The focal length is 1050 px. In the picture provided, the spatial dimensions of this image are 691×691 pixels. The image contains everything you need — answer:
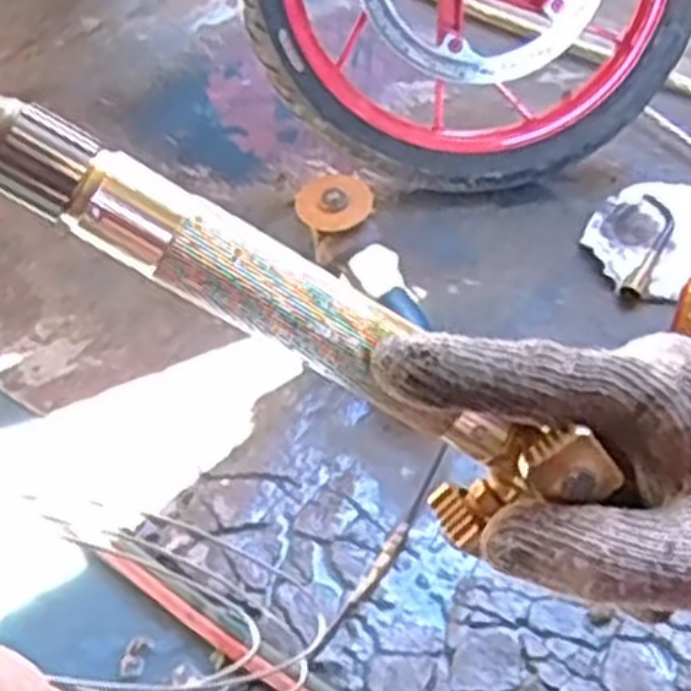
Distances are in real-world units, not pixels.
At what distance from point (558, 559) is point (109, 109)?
1.240 metres

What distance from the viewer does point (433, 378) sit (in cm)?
29.8

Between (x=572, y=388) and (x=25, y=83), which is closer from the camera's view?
(x=572, y=388)

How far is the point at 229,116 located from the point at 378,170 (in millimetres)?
603

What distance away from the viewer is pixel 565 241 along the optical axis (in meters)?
1.226

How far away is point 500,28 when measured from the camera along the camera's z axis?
154.3 cm

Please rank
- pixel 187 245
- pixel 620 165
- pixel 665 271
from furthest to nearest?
pixel 620 165, pixel 665 271, pixel 187 245

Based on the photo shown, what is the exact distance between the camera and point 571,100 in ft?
4.089

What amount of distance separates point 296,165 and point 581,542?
106.8 centimetres

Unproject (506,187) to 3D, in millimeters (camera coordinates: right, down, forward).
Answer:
(196, -193, 1269)

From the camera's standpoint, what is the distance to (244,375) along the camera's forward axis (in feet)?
3.547

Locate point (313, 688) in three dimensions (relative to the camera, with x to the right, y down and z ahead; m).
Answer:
(-0.025, 0.265, 0.829)

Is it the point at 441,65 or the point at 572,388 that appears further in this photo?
the point at 441,65

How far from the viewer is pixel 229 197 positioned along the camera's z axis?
1.267 metres

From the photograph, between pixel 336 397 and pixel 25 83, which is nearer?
pixel 336 397

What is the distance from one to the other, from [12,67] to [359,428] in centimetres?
84.4

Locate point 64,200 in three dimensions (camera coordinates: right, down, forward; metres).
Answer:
(-0.078, -0.040, 0.288)

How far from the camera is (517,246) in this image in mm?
1213

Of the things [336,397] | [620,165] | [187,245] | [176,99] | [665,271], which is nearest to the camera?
[187,245]

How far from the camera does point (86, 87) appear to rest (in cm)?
146.1

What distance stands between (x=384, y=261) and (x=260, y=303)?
0.795 m

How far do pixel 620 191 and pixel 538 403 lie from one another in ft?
3.276

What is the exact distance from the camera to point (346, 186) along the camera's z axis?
1.130 metres
